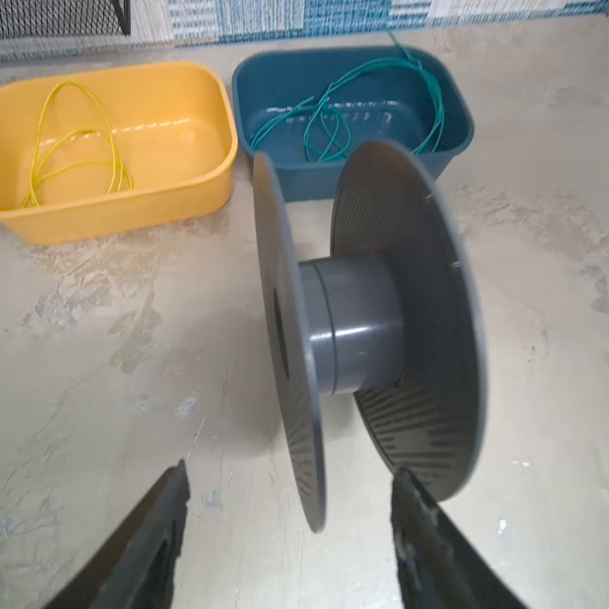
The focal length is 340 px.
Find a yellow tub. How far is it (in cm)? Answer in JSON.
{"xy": [96, 206], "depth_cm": 29.8}
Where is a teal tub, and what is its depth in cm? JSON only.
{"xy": [461, 133], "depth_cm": 36.0}
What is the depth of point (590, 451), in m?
0.292
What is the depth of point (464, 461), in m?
0.124
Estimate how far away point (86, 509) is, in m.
0.257
